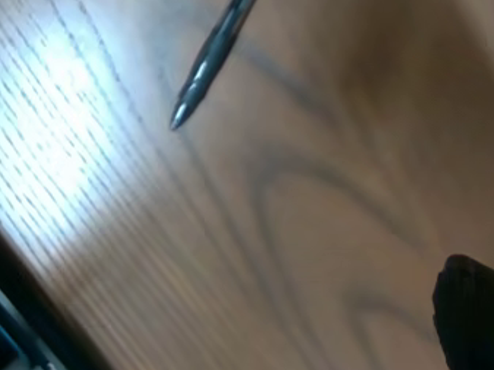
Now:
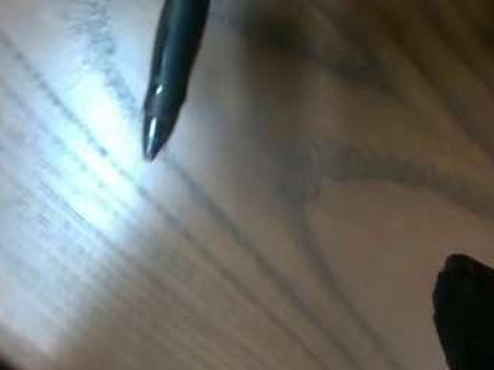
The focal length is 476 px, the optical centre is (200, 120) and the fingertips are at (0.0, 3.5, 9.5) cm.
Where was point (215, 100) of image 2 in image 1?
[223, 102]
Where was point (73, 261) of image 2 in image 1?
[94, 191]
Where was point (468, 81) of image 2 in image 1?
[380, 127]
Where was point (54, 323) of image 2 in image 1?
[65, 234]
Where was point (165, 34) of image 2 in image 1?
[205, 54]
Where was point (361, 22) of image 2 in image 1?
[323, 75]
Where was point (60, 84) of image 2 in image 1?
[124, 68]
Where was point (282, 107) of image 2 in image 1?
[265, 117]
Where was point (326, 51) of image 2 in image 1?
[299, 88]
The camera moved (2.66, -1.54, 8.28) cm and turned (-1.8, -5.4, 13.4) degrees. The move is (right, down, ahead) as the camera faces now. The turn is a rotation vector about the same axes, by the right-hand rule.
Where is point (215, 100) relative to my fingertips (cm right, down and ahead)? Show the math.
In image 1: (223, 102)
Lens distortion: small
Corrected for the turn = (223, 102) rotated by (1.8, 5.4, -13.4) degrees = (261, 77)
Parallax in x = 261 - 215 = 46 px
Pixels from centre = 261 - 200 = 61 px
Depth = (focal length · move right - pixels from centre · move ahead) / parallax = (476 · 2.66 - 61 · 8.28) / 46 = (1266.16 - 505.08) / 46 = 761.08 / 46 = 16.5 cm
Right of the camera = (x - centre x) · depth / focal length = (215 - 200) · 16.5 / 476 = 0.5 cm
Down from the camera = (y - centre y) · depth / focal length = (100 - 120) · 16.5 / 476 = -0.7 cm
From the fingertips = (right, down, depth) - fingertips = (0.5, -0.7, 16.5) - (0.0, 3.5, 9.5) = (0.5, -4.2, 7.0) cm
Between the fingers? no
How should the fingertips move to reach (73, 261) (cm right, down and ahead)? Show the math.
In image 1: (94, 191)
Lens distortion: small
Corrected for the turn = (94, 191) rotated by (1.8, 5.4, -13.4) degrees = (157, 192)
Parallax in x = 157 - 73 = 84 px
Pixels from centre = 157 - 200 = -43 px
Depth = (focal length · move right - pixels from centre · move ahead) / parallax = (476 · 2.66 - (-43) · 8.28) / 84 = (1266.16 - (-356.04)) / 84 = 1622.2 / 84 = 19.3 cm
Right of the camera = (x - centre x) · depth / focal length = (73 - 200) · 19.3 / 476 = -5.1 cm
Down from the camera = (y - centre y) · depth / focal length = (261 - 120) · 19.3 / 476 = 5.7 cm
From the fingertips = (right, down, depth) - fingertips = (-5.1, 5.7, 19.3) - (0.0, 3.5, 9.5) = (-5.1, 2.2, 9.8) cm
Between the fingers? no
